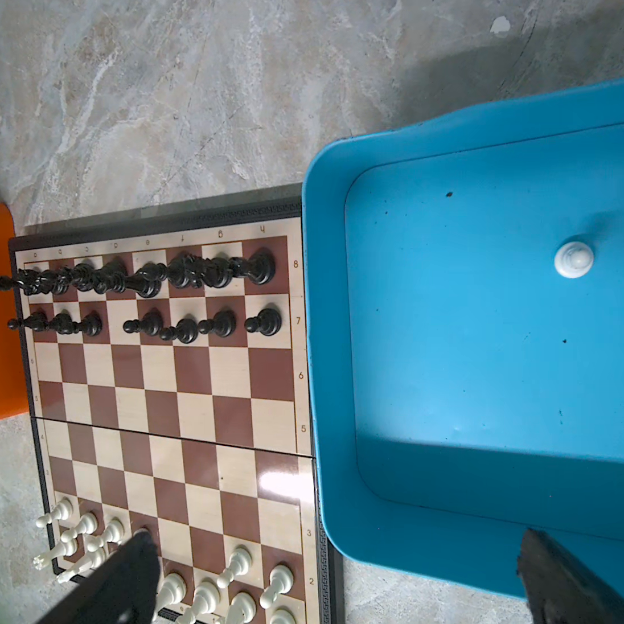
Between the white pawn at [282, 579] and the board at [171, 430], the object the gripper's fingertips would have to travel a shorter distance to reach is the white pawn.
From the camera's view, relative to the board at [171, 430], the blue plastic tray at [521, 399] is on the right.
Considering only the image's vertical axis, the way the white pawn lies from the blue plastic tray at [521, 399] is down.
